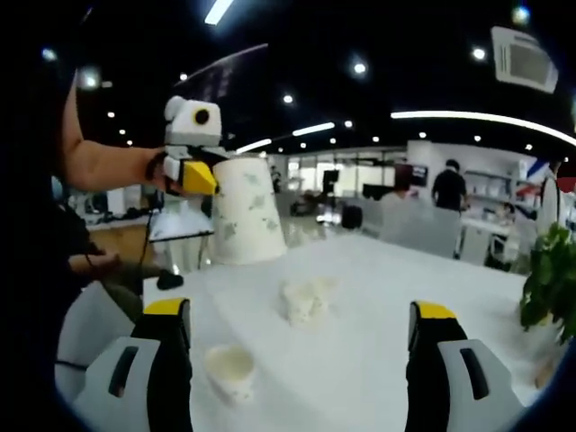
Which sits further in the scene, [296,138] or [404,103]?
[296,138]

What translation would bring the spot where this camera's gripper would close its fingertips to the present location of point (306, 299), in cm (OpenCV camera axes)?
(0.9, 11.8, 25.8)

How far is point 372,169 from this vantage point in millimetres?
5064

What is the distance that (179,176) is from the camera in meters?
0.16

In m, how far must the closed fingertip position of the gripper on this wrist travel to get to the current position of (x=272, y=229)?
0.06

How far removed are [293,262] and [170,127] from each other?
0.68 metres

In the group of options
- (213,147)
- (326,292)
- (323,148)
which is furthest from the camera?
(323,148)

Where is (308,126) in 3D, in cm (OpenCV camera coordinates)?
(28.8, -242.6, 459.1)

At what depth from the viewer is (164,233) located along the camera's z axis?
0.58 metres

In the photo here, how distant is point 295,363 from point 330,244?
78.4 cm

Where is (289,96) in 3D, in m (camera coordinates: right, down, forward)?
(-0.135, -2.082, 2.773)

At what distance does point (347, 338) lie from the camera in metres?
0.35

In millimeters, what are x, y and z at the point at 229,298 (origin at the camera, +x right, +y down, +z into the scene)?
(-192, 227, 487)

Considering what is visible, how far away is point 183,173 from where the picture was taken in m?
0.16

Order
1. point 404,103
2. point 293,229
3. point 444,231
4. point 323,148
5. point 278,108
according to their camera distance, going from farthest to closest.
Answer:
point 323,148
point 293,229
point 278,108
point 404,103
point 444,231

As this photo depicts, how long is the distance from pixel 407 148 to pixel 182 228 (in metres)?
5.39

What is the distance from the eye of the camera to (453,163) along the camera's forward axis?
5.753ft

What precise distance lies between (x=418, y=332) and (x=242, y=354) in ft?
0.78

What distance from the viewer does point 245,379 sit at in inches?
6.49

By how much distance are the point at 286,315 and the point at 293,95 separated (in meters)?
3.68

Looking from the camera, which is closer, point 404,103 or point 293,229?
point 404,103

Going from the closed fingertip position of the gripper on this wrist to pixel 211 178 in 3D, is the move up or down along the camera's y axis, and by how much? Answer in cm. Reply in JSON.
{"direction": "up", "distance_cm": 8.9}

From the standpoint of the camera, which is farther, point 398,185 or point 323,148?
point 323,148

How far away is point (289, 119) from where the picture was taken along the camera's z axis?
4.23m

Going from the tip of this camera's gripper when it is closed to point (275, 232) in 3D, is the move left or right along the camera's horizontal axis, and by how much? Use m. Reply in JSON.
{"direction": "left", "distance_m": 0.029}

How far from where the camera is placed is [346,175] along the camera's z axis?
212.06 inches

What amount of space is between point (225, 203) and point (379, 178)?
5.51 meters
